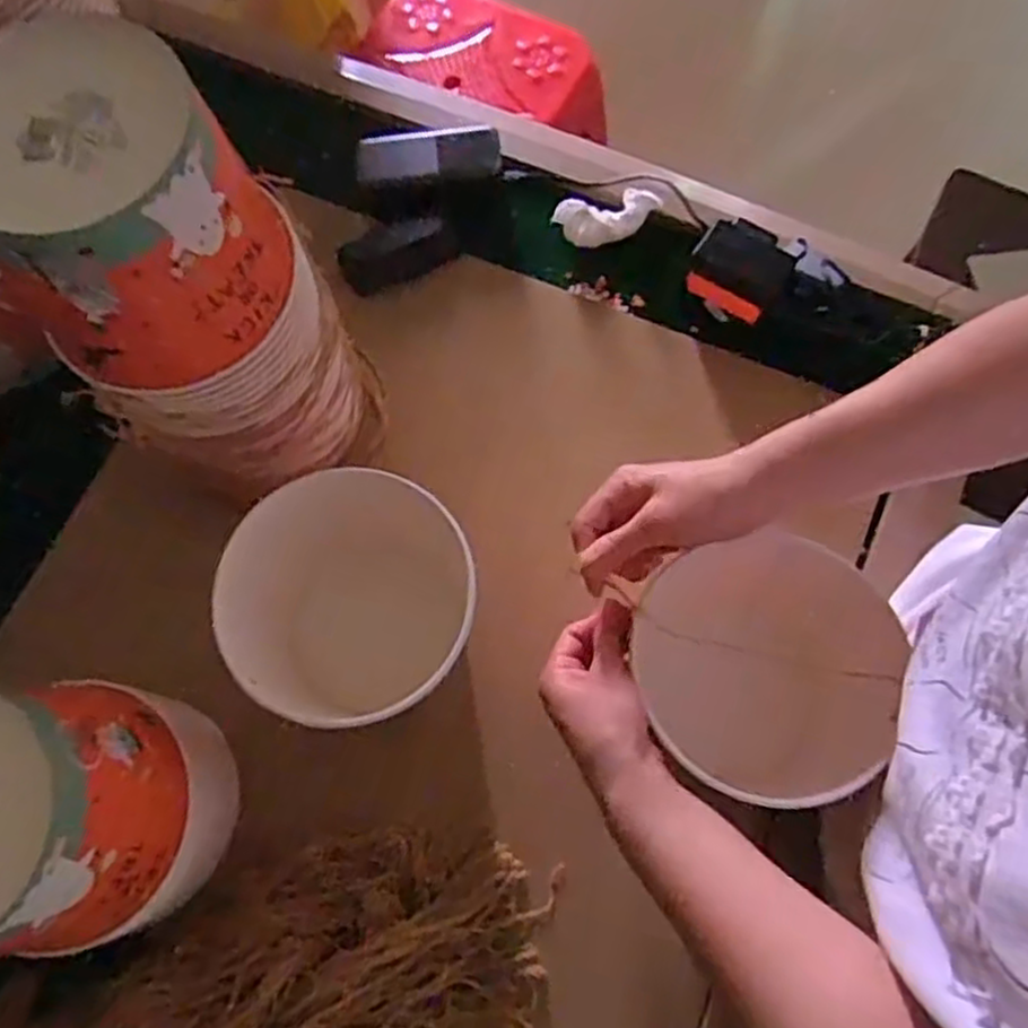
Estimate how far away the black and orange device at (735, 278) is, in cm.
68.5
